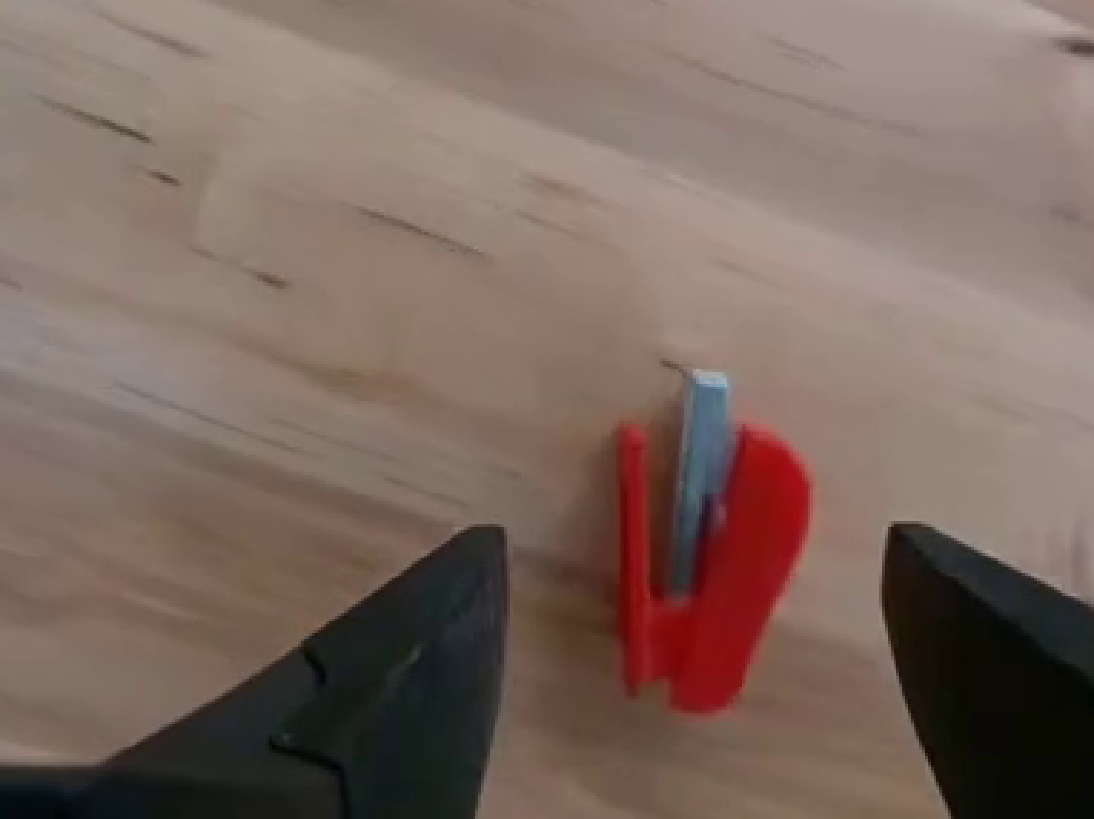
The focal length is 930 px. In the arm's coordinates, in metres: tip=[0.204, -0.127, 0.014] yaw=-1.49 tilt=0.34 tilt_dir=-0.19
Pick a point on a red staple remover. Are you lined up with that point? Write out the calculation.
Red staple remover: at (691, 634)
Going straight down, the gripper lands at: (683, 527)
Offset right in the image ≈ 0.001 m
Offset up in the image ≈ -0.015 m
Image right, in the arm's axes = (cos(yaw), sin(yaw)) = (cos(-1.49), sin(-1.49)) = (0.081, -0.997)
Image up, in the arm's axes = (-sin(yaw), cos(yaw)) = (0.997, 0.081)
Move = offset right × image right + offset up × image up = 0.001 × (0.081, -0.997) + (-0.015) × (0.997, 0.081) = (-0.015, -0.002) m
New position = tip + move = (0.204, -0.127) + (-0.015, -0.002) = (0.189, -0.129) m
Distance to move = √((-0.015)² + (-0.002)²) = 0.015 m
Lined up (within 0.02 m)? 0.015 < 0.02, so yes
